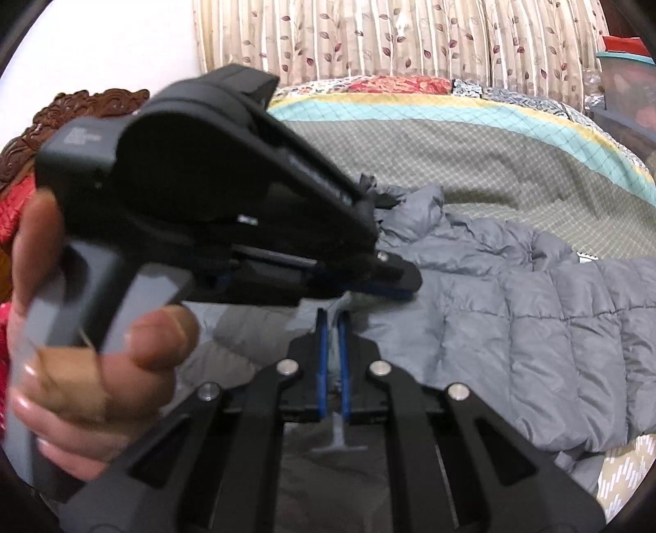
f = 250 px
The point at (190, 256) closer than 200 millimetres to the lens? Yes or no?
Yes.

What's the distance to the point at (336, 76) from the camera position? A rough figure will do. Don't use digits.
Nine hundred forty-eight millimetres.

500 millimetres — is the point at (549, 235) closer than that to the camera? Yes or no?
Yes.

The point at (492, 261) is how far from the camera? A rough figure will do. Don't use digits.
Two hundred twenty-four millimetres.

